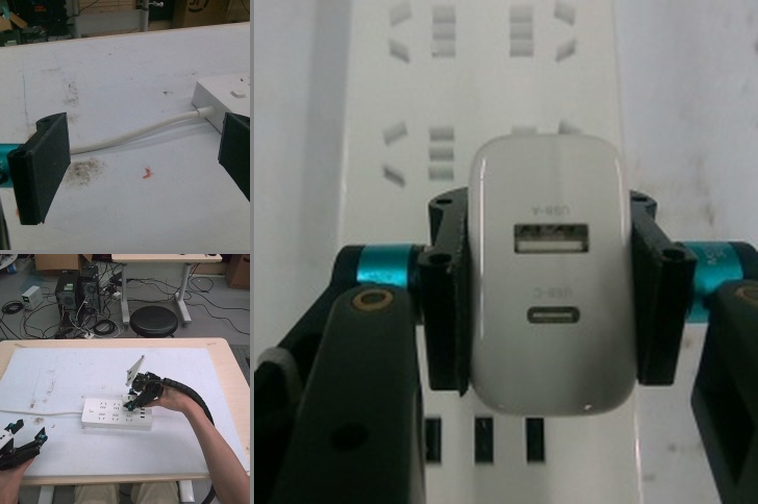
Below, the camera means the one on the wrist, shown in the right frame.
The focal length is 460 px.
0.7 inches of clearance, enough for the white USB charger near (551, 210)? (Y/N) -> N
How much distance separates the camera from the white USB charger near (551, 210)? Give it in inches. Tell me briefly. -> I'd estimate 3.8 inches.
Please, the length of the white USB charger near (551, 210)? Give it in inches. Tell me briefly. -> Probably 2.3 inches.
